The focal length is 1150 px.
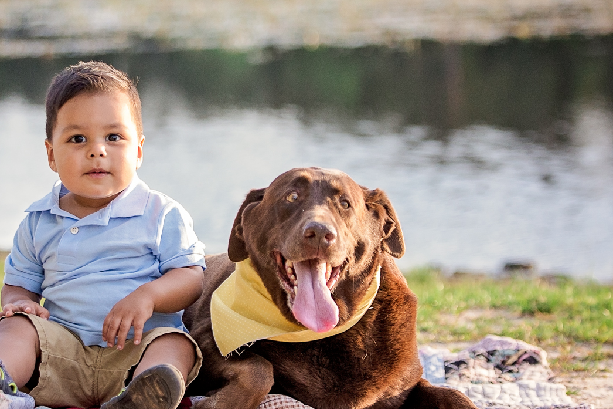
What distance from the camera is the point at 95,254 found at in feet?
14.7

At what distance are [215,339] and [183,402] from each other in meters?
0.31

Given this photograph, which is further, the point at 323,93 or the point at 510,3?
the point at 510,3

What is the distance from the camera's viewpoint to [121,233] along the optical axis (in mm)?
4458

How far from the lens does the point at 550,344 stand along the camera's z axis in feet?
20.5

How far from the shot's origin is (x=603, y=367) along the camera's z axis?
5.82 meters

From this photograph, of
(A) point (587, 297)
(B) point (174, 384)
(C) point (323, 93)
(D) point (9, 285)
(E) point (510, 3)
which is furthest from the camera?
(E) point (510, 3)

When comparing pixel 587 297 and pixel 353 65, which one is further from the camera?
pixel 353 65

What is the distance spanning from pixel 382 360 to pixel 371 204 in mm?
588

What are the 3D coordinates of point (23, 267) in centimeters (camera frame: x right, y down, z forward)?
(-114, 25, 457)

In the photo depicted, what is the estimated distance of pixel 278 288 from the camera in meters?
4.20

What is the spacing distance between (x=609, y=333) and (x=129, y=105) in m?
3.27

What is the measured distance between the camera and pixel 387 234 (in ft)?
14.6

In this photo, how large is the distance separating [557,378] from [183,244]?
6.78 ft

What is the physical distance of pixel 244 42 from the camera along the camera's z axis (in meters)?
20.5

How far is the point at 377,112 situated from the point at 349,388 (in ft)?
35.8

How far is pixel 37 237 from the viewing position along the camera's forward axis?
4.52m

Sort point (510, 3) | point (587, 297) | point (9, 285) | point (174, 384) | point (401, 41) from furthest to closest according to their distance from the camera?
1. point (510, 3)
2. point (401, 41)
3. point (587, 297)
4. point (9, 285)
5. point (174, 384)

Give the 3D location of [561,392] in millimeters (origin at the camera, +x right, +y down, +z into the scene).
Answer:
(1106, 815, 5103)

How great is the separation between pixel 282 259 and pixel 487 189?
7.59 metres

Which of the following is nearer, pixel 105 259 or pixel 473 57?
pixel 105 259

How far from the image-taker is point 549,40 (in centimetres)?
2024

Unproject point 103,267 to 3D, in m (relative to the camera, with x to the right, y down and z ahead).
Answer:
(-0.80, 0.25, 4.47)
